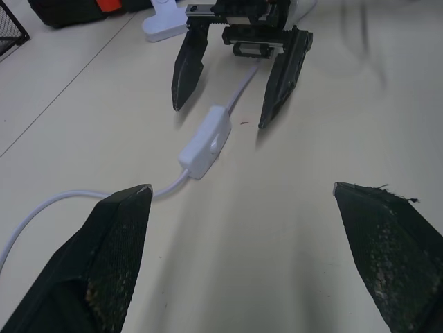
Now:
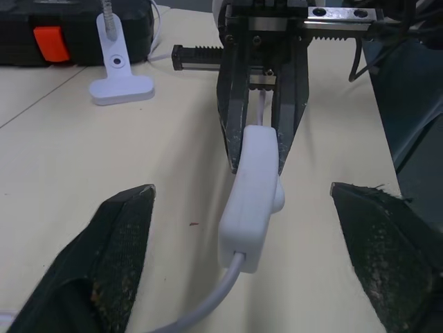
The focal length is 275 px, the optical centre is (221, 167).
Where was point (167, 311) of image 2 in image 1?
[227, 188]
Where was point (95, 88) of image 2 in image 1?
[147, 25]
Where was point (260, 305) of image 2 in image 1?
[309, 180]
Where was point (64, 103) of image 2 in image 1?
[123, 45]
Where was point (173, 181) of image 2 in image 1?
[224, 92]
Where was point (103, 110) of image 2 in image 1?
[156, 46]
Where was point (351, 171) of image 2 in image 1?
[408, 61]
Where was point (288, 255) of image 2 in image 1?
[336, 140]
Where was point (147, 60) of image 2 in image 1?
out of view
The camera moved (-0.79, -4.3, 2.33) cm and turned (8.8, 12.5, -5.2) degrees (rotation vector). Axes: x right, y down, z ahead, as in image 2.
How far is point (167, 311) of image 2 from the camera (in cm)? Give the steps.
In image 1: (227, 188)
Lens distortion: small
Corrected for the turn = (227, 188) rotated by (-8.8, -12.5, 5.2) degrees = (162, 230)
Shift in y = 230 - 311 = -81 px
Pixels from centre = 230 - 167 = 63 px
Depth = (focal length * move down - pixels from centre * move ahead) / shift = (275 * (-4.3) - 63 * 2.33) / (-81) = (-1182.5 - 146.79) / (-81) = -1329.29 / (-81) = 16.4 cm
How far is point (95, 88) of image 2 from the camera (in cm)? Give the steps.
In image 1: (147, 25)
Lens distortion: small
Corrected for the turn = (147, 25) rotated by (-8.8, -12.5, 5.2) degrees = (97, 57)
Shift in y = 57 - 88 = -31 px
Pixels from centre = 57 - 167 = -110 px
Depth = (focal length * move down - pixels from centre * move ahead) / shift = (275 * (-4.3) - (-110) * 2.33) / (-31) = (-1182.5 - (-256.3)) / (-31) = -926.2 / (-31) = 29.9 cm
